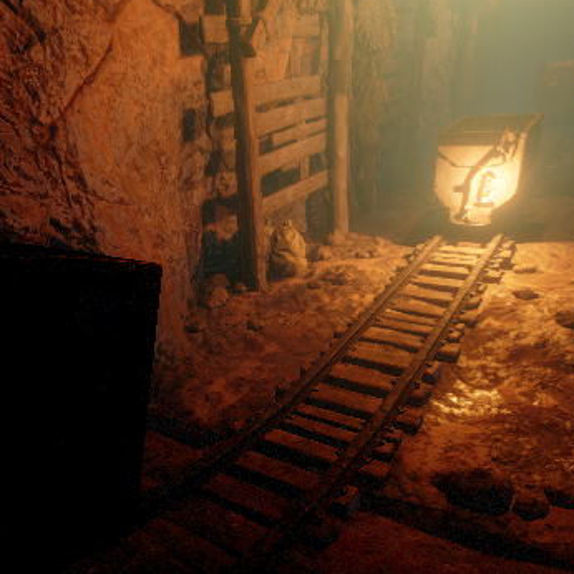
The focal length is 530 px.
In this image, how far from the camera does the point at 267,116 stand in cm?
695

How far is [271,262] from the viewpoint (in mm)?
7298

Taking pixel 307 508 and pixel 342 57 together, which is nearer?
pixel 307 508

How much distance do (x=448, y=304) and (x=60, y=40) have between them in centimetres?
461

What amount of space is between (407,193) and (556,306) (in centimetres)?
547

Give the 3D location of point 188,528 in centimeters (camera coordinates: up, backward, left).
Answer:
(-131, -271, 53)

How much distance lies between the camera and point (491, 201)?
7.34m

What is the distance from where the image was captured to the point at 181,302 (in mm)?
6281

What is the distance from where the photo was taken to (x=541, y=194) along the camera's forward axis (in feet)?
33.2

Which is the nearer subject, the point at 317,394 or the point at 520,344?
the point at 317,394

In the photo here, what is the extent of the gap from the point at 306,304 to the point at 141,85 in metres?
2.93

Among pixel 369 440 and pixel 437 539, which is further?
pixel 369 440

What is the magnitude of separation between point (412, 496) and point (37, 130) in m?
3.94

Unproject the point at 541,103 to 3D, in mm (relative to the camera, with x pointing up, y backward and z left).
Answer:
(4432, -15199, -6167)

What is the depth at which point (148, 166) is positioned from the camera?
5.59 metres

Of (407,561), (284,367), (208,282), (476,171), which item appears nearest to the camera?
(407,561)

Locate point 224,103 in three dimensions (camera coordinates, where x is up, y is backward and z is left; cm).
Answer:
(197, -606, 72)

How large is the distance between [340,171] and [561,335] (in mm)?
4335

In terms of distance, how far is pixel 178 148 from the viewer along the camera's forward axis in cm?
612

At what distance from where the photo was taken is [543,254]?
773cm

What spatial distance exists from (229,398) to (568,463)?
2.51m

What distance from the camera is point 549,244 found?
7.98 metres

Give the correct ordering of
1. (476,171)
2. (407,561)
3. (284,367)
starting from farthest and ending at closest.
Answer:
(476,171), (284,367), (407,561)
